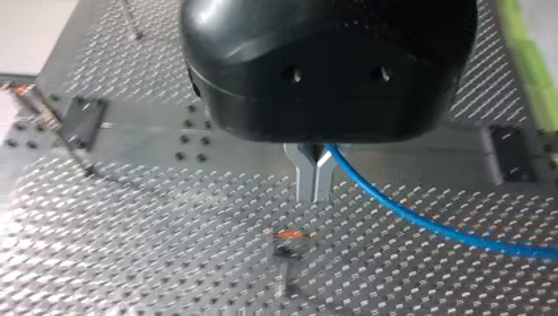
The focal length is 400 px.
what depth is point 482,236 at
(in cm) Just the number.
50.7

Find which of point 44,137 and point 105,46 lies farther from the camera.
point 105,46

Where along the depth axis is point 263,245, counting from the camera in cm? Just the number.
48.8

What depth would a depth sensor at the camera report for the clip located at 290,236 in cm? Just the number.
49.4

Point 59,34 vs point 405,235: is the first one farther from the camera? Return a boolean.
true

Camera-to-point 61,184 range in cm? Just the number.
53.9

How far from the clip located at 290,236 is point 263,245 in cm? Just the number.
3.4

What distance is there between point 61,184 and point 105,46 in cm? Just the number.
27.1

